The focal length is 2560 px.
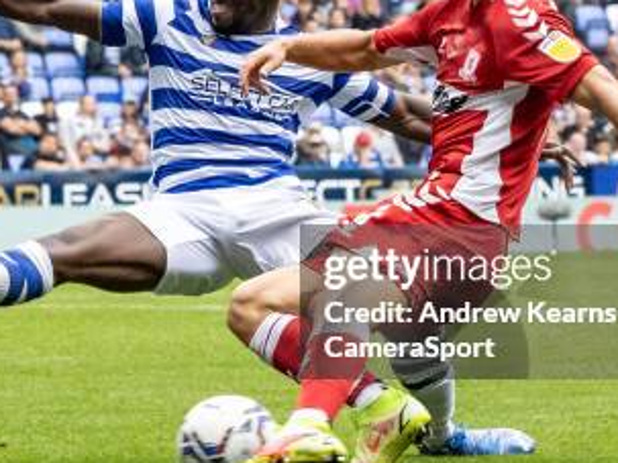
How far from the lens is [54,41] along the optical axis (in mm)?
28868

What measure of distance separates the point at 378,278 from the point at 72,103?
19417 mm

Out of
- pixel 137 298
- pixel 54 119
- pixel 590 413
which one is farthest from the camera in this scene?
pixel 54 119

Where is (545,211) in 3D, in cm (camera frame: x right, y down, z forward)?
(236, -21, 2572)

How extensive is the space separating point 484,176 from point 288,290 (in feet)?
2.62

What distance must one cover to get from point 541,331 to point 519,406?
1.59 metres

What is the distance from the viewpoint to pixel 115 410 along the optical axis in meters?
11.8

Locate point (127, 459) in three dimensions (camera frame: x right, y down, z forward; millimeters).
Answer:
(-693, 872, 9783)

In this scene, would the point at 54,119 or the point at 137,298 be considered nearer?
the point at 137,298

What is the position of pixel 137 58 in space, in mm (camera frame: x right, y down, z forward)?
(-1950, -1975, 29104)

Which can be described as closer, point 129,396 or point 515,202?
point 515,202

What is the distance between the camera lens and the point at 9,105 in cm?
2693

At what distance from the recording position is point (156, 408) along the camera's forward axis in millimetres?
11902

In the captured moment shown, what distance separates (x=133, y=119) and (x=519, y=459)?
18275mm

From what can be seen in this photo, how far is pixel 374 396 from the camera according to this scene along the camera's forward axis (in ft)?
30.2

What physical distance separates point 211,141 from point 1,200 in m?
16.2

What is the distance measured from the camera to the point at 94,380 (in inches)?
531

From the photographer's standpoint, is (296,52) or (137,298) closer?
(296,52)

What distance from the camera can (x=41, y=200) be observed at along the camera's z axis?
26.0 meters

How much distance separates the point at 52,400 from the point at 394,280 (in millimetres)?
3823

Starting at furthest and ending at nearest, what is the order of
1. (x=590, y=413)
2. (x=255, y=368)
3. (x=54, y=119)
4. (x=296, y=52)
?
(x=54, y=119) → (x=255, y=368) → (x=590, y=413) → (x=296, y=52)

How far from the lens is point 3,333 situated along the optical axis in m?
17.0

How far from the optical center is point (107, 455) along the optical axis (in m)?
9.92
